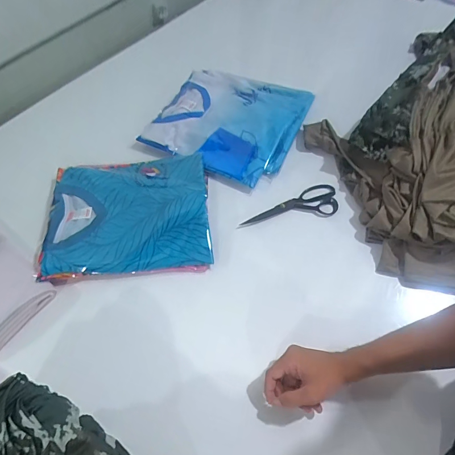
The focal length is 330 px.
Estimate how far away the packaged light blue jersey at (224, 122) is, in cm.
83.6
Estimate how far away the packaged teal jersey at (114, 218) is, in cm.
70.6
